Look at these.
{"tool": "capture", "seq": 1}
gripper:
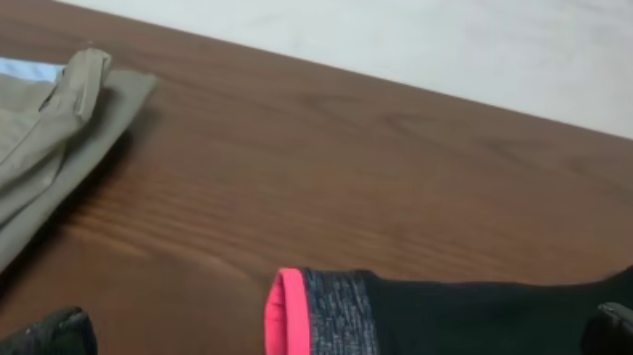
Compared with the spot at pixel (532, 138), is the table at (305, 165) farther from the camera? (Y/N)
N
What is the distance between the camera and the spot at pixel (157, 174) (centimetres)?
Around 39.0 centimeters
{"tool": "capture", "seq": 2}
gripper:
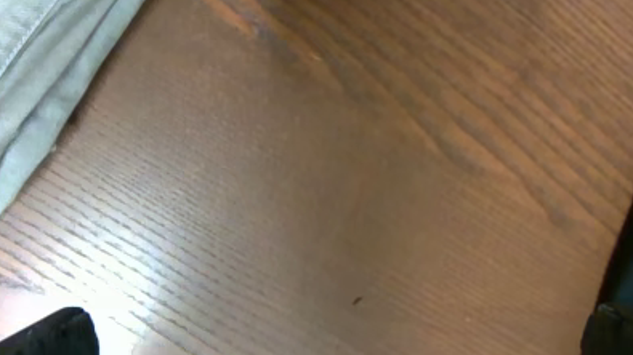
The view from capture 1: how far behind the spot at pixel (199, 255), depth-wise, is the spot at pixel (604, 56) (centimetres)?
Around 22.8 centimeters
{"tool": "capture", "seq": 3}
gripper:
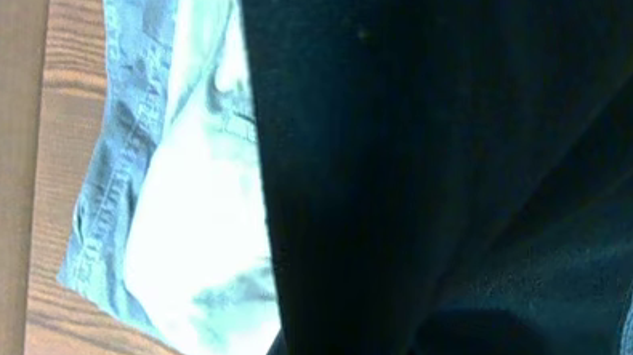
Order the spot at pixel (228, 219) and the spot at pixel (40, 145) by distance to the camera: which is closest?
The spot at pixel (228, 219)
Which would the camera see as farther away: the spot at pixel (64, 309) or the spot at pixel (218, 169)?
The spot at pixel (64, 309)
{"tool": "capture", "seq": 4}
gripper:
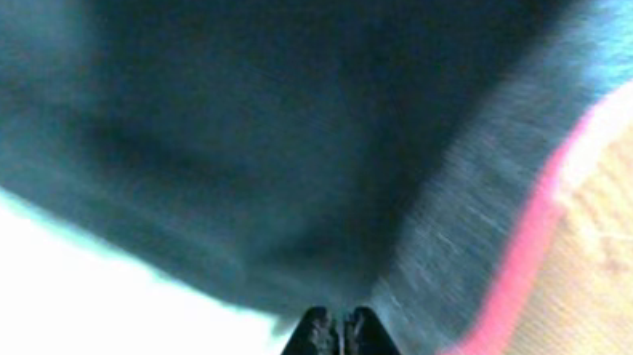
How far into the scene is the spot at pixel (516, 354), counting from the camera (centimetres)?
Around 29.2 centimeters
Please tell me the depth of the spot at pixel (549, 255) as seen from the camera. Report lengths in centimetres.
Around 27.8 centimeters
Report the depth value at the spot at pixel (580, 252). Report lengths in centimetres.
Around 28.4 centimeters
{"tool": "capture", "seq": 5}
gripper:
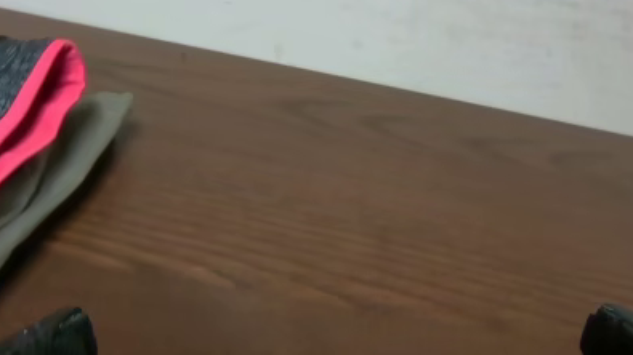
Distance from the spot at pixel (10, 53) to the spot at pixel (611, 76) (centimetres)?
Around 59.8 centimeters
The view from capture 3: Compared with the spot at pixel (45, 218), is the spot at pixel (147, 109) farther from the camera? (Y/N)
N
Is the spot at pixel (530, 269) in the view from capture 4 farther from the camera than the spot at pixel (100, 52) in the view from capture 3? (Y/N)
N
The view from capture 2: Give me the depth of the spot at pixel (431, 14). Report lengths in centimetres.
Around 30.9 centimeters
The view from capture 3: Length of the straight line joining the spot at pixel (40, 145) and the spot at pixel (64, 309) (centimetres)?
Around 13.0 centimeters
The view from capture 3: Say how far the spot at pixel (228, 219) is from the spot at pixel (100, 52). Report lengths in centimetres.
Around 17.9 centimeters
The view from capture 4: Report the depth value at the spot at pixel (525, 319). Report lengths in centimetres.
Around 28.6 centimeters
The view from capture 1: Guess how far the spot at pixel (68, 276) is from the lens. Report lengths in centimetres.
Around 30.2 centimeters
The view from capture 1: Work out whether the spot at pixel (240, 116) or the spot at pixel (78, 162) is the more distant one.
The spot at pixel (240, 116)
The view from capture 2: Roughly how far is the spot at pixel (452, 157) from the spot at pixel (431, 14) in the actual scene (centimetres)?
Around 8.9 centimeters
